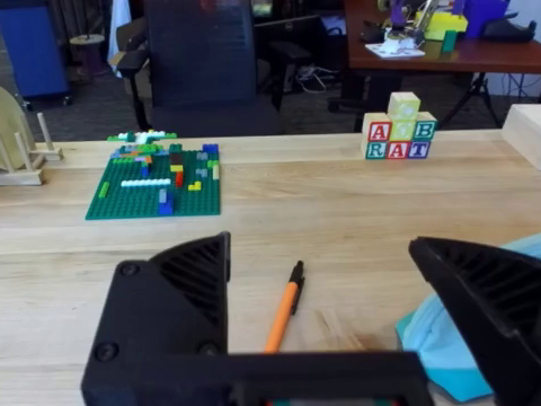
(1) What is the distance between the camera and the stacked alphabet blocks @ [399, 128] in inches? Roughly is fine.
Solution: Roughly 23 inches.
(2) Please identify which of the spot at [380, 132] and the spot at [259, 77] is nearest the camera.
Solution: The spot at [380, 132].
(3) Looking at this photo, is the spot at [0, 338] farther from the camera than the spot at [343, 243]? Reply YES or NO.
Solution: NO.
